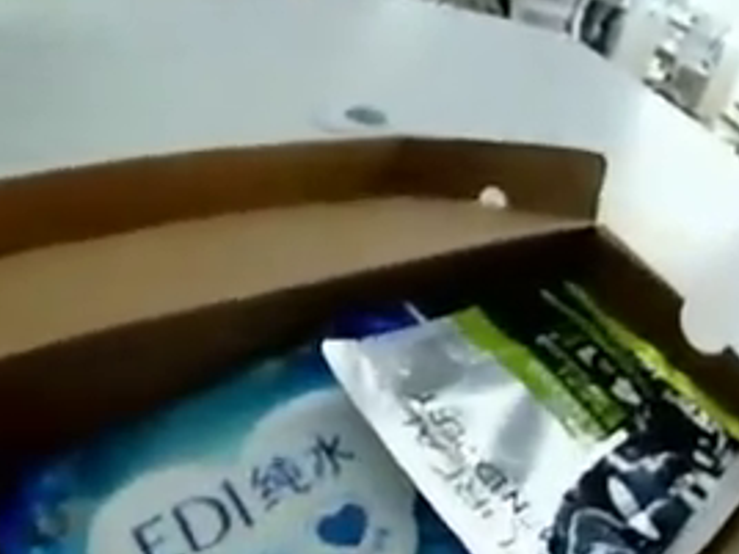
Please report the distance between the lens and pixel 117,544. Use millimetres. Answer in JSON. -> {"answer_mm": 150}
Please report the distance between the lens and the small round fitting @ 362,117. Use millimetres. Answer in JSON. -> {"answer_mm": 527}
Please report the distance between the lens and pixel 588,183. Use millimetres. Answer in JSON. -> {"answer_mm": 286}
